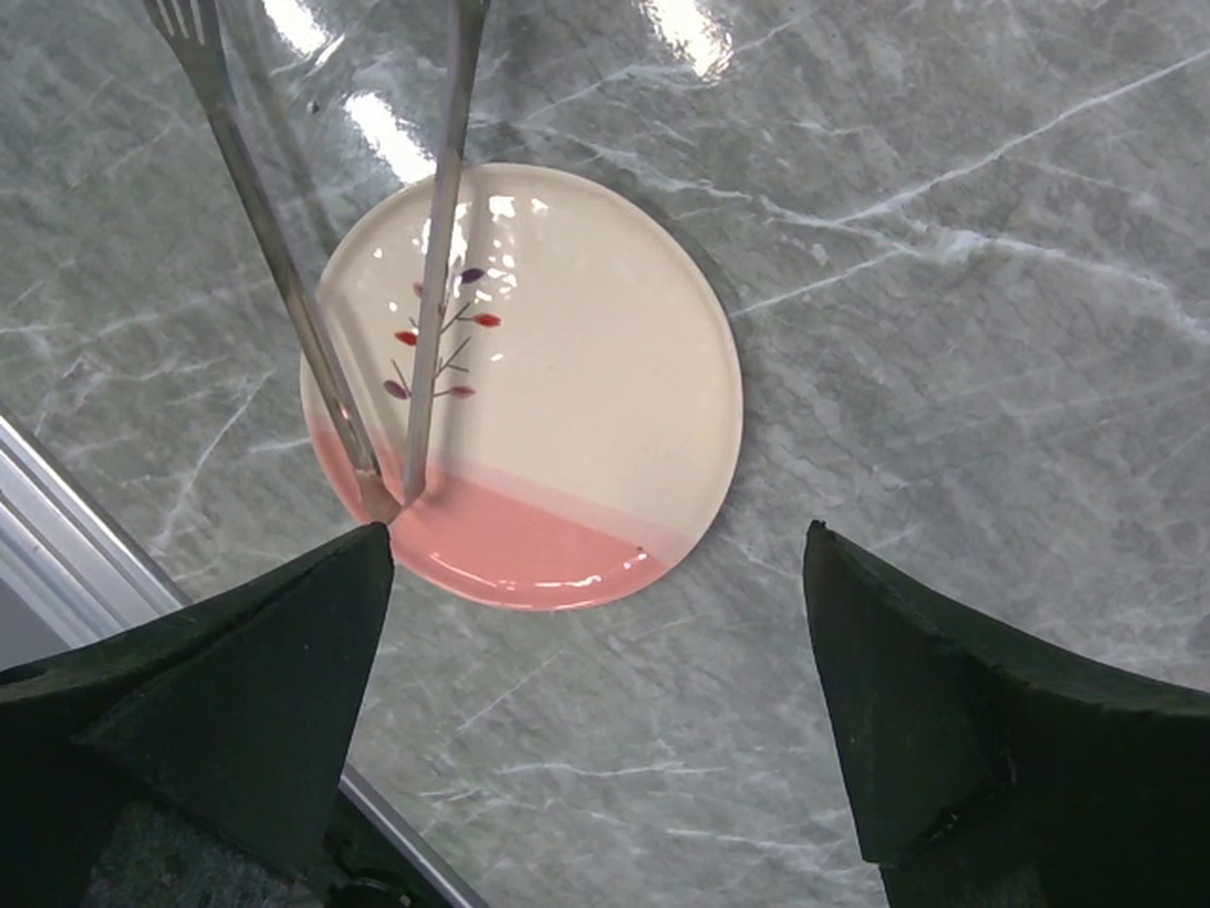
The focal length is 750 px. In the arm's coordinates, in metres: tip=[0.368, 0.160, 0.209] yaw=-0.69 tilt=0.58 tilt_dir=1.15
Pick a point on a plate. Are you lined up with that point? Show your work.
Plate: pixel (590, 407)
Where the gripper would land: (685, 361)
Error right in the picture ≈ -0.043 m
Error up in the picture ≈ -0.023 m
Picture right, in the arm's axes = (cos(yaw), sin(yaw)) = (cos(-0.69), sin(-0.69)) = (0.771, -0.637)
Picture up, in the arm's axes = (-sin(yaw), cos(yaw)) = (0.637, 0.771)
Move = error right × picture right + error up × picture up = -0.043 × (0.771, -0.637) + (-0.023) × (0.637, 0.771) = (-0.048, 0.010) m
New position = tip + move = (0.368, 0.160) + (-0.048, 0.010) = (0.320, 0.170) m
Distance to move = √((-0.048)² + 0.010²) = 0.049 m
Lined up (within 0.02 m)? 0.049 ≥ 0.02, so no
